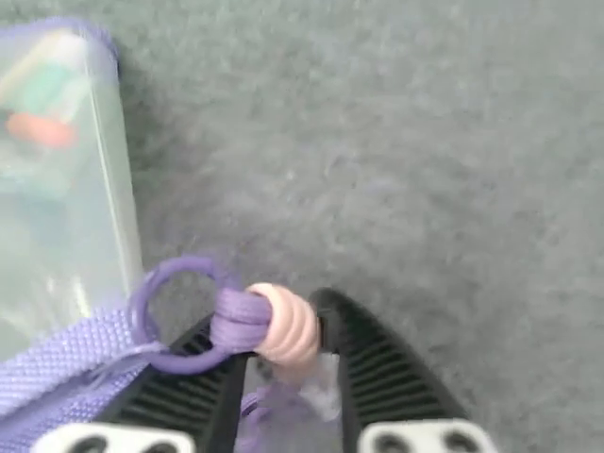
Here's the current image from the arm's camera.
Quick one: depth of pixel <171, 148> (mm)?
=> 225 mm.
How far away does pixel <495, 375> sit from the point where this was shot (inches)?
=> 8.4 in.
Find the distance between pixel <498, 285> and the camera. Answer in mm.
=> 231 mm.
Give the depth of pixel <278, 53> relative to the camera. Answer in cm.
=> 26.2 cm.
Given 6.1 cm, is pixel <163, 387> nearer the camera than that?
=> No.
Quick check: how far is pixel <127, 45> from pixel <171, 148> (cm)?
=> 7.2 cm.
